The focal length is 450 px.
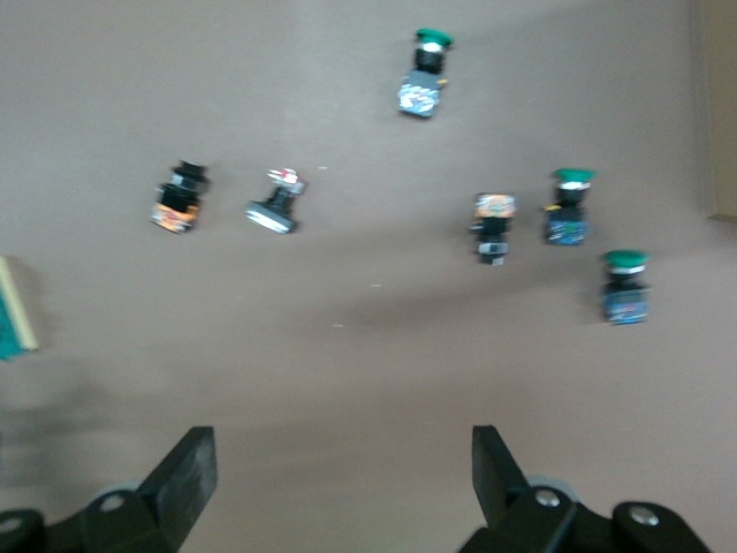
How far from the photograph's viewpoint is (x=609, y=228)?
49.0 centimetres

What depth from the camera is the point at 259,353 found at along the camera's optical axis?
548mm

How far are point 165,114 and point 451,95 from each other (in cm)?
30.9

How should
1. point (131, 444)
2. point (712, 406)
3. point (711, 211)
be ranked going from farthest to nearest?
point (131, 444), point (712, 406), point (711, 211)

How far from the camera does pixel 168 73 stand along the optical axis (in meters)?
0.470

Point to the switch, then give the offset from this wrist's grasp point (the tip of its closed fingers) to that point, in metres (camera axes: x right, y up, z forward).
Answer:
(13, 307), offset (-0.426, 0.025, 0.374)

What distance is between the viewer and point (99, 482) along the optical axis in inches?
24.00

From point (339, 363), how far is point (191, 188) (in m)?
0.263

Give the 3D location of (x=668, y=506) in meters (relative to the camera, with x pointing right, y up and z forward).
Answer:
(0.387, -0.297, 0.575)

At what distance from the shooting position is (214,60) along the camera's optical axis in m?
0.465

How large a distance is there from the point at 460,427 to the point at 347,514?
0.201m

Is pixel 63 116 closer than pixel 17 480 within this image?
Yes

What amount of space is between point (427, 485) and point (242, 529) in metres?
0.269

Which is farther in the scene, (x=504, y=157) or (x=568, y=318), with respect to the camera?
(x=568, y=318)

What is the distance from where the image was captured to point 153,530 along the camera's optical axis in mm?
93

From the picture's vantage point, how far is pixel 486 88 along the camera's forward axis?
18.10 inches

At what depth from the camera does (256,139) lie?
48.4 centimetres

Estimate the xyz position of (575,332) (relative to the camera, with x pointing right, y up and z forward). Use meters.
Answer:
(0.240, -0.064, 0.522)
